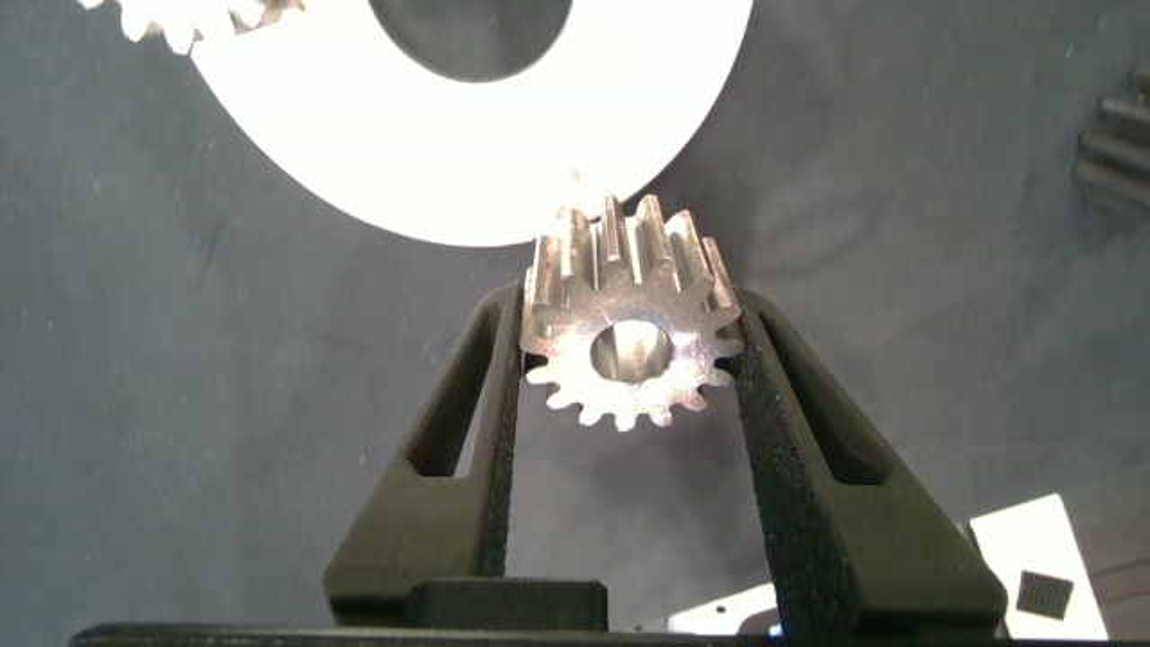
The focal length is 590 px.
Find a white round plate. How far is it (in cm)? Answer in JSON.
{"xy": [538, 153], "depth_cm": 16.2}
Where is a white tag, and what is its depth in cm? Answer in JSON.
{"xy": [1061, 567], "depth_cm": 34.4}
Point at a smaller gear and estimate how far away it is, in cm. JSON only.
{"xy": [619, 284], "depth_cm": 10.0}
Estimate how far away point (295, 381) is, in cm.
20.3
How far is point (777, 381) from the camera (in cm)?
9.4
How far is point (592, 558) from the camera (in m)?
0.274
